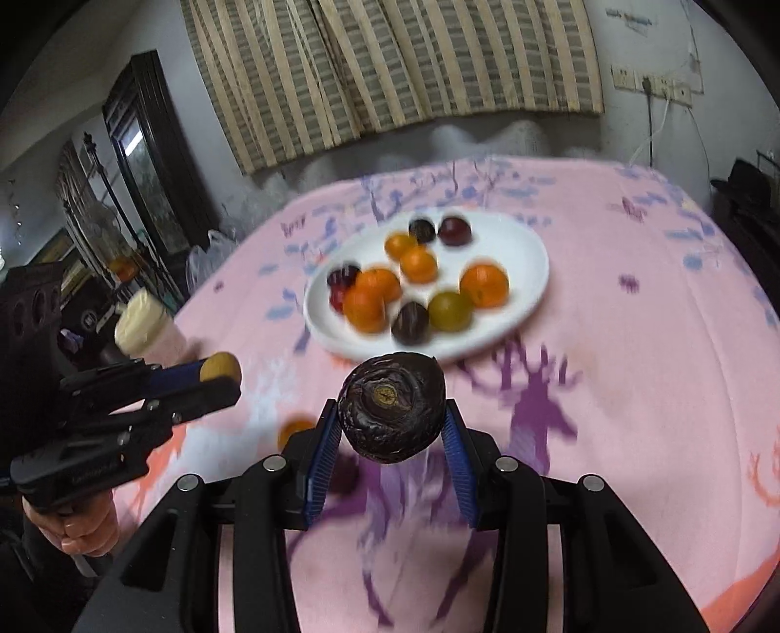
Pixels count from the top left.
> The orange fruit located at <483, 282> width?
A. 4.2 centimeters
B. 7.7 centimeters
A. 4.2 centimeters
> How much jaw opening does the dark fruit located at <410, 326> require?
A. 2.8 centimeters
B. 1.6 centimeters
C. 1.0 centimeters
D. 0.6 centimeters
A. 2.8 centimeters
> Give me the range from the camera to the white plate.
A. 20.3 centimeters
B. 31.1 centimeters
B. 31.1 centimeters
